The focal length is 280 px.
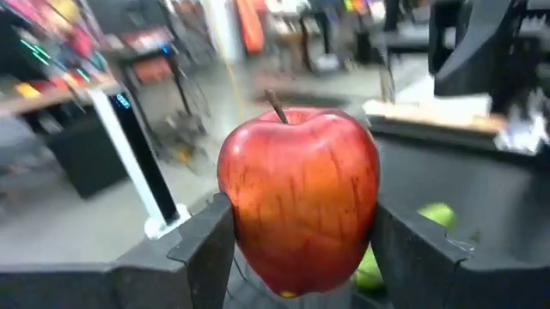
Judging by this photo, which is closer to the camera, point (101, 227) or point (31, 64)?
point (101, 227)

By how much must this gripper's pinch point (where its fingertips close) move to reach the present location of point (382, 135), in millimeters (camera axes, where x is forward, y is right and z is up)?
(520, 229, 69)

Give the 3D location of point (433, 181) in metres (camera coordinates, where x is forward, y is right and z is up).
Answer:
(0.463, 0.261, -0.041)

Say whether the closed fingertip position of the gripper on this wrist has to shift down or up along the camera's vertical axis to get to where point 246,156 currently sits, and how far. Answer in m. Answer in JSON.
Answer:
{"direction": "up", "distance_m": 0.019}

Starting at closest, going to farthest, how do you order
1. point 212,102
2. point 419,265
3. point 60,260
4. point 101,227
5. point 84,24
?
point 419,265 → point 60,260 → point 101,227 → point 84,24 → point 212,102

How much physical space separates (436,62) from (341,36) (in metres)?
4.903

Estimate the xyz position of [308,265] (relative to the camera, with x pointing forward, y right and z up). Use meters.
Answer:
(0.092, 0.010, -0.036)

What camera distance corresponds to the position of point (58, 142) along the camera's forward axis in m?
2.164

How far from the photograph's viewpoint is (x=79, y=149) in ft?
7.456

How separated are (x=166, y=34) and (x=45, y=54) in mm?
1148

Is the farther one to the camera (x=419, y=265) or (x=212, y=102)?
(x=212, y=102)

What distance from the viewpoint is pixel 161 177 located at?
5.419 ft

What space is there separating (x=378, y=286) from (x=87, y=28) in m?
3.645

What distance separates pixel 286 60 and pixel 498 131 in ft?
15.540

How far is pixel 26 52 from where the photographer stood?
100.45 inches

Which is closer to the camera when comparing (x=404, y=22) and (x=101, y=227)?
(x=404, y=22)

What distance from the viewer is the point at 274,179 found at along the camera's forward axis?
0.283 ft

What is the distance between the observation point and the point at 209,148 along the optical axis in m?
2.837

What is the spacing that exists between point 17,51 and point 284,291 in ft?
11.559

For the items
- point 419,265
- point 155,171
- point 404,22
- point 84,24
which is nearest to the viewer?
point 419,265

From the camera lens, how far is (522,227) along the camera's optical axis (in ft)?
1.158

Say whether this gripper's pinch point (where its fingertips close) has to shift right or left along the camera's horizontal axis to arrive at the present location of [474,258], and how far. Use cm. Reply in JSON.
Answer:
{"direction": "right", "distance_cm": 3.2}

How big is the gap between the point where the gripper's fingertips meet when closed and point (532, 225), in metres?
0.405

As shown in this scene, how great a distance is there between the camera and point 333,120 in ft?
0.311

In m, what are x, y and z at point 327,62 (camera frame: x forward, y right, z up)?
(4.474, 0.811, 1.528)

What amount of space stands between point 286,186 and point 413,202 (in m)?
0.404

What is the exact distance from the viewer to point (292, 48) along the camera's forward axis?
4708 mm
